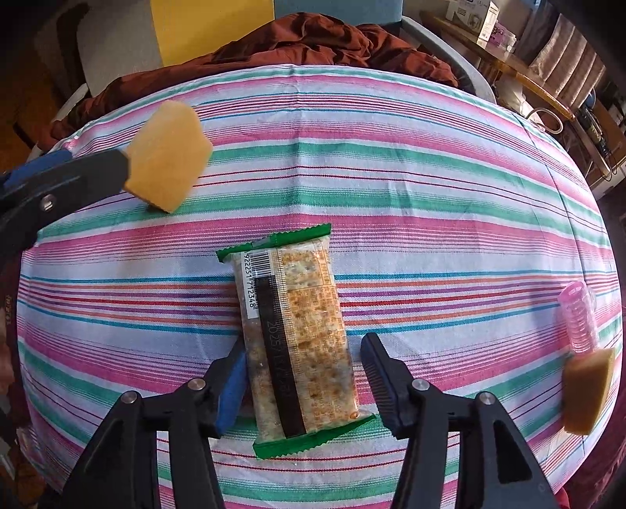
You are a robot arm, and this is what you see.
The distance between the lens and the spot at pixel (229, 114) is 17 cm.
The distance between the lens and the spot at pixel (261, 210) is 14 cm.
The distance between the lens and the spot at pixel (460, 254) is 14 cm.
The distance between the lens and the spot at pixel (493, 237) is 14 cm.
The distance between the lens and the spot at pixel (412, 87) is 19 cm.
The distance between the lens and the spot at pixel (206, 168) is 15 cm.
